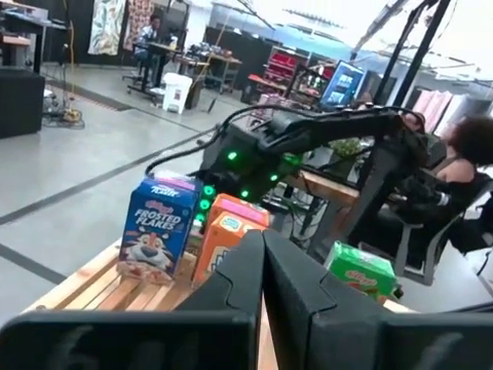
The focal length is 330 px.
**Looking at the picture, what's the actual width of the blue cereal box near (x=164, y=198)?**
77 mm

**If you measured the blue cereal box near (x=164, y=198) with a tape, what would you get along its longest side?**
141 mm

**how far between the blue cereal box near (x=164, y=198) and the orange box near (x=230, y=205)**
81 mm

